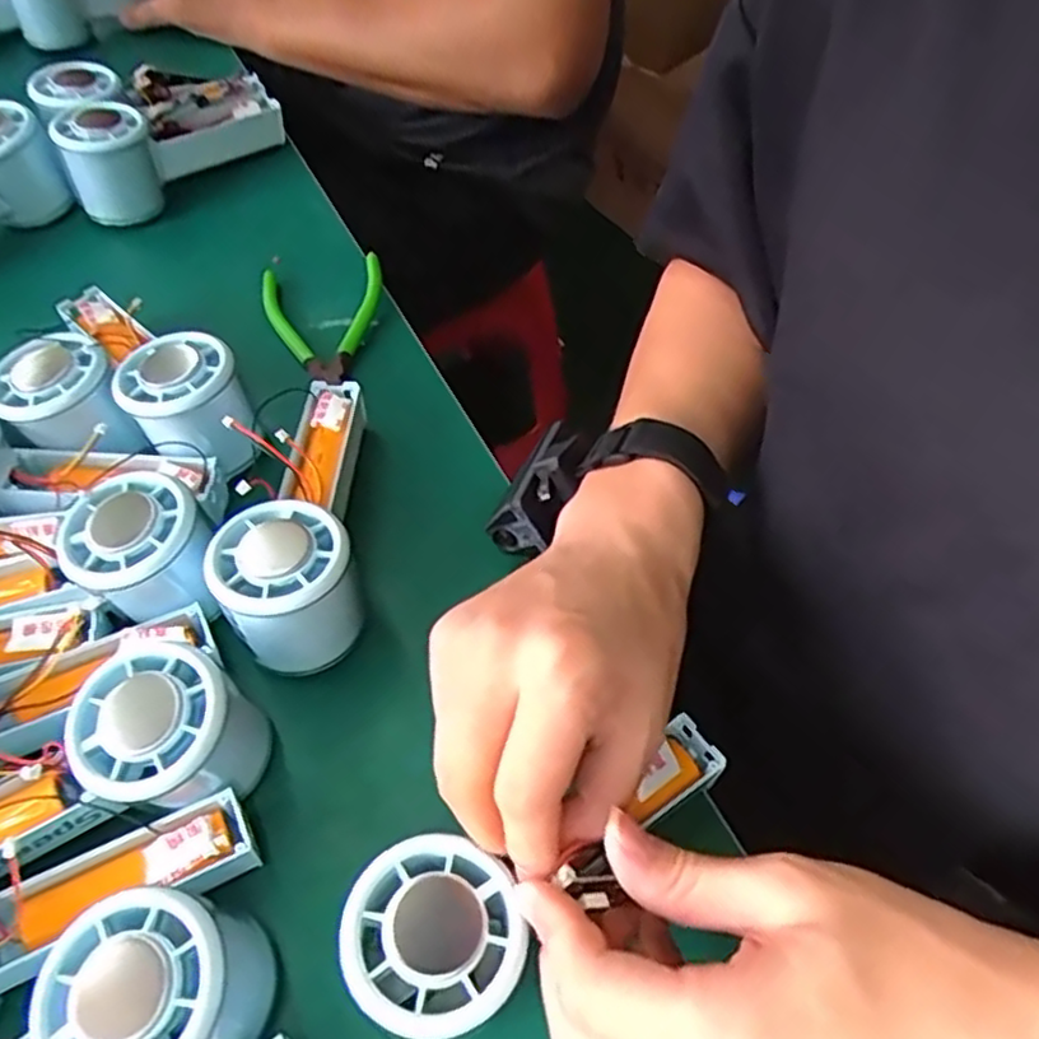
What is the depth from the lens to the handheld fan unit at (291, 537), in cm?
36.9
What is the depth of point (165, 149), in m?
0.532
